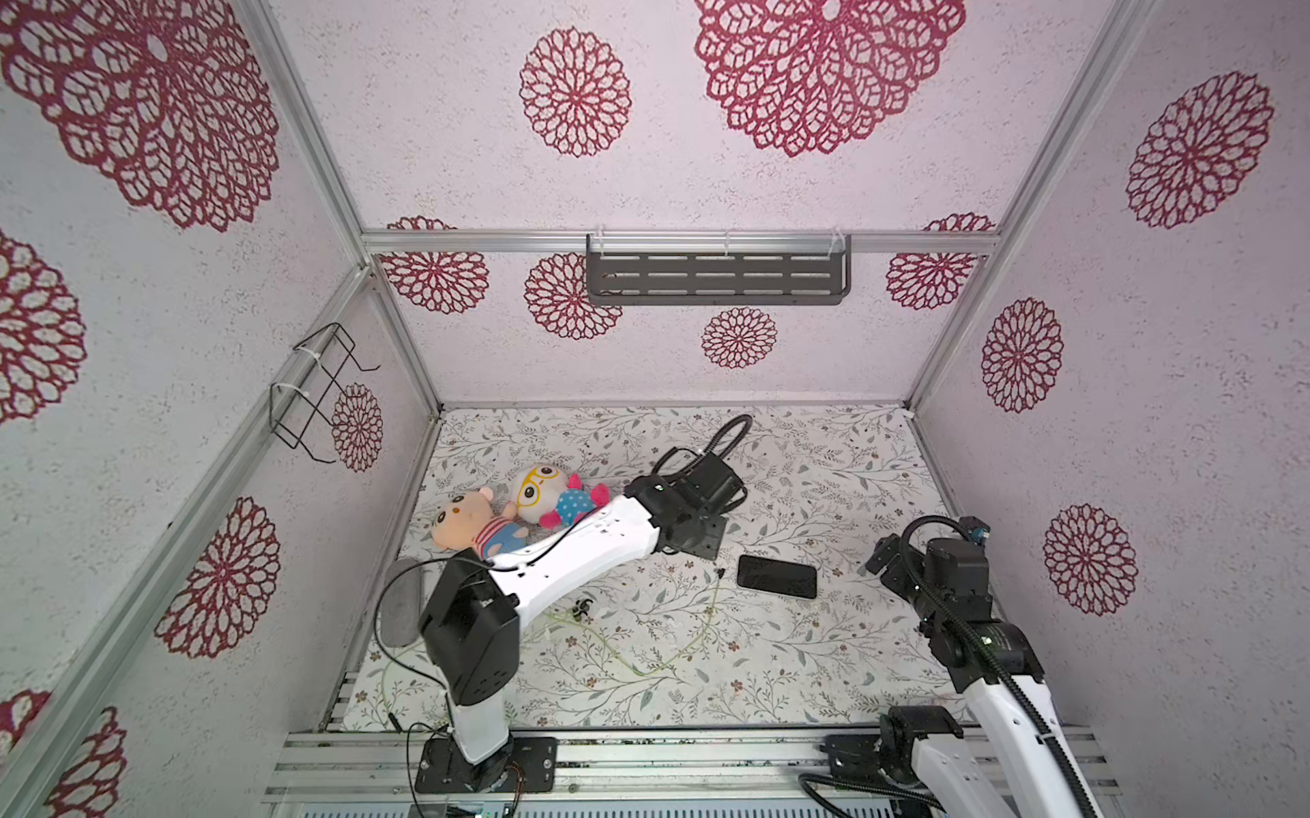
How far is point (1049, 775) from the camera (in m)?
0.451
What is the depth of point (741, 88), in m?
0.775
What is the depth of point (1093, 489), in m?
0.785
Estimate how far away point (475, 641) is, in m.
0.443
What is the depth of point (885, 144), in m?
0.835
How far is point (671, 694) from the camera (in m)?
0.821
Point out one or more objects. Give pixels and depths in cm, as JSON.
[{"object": "black smartphone", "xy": [750, 568], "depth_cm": 96.6}]
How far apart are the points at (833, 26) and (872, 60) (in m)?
0.080
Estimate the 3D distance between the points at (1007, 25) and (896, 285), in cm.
41.5
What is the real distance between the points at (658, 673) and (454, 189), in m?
0.902
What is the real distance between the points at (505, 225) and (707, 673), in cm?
87.0
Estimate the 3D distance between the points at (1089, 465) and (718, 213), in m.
0.738
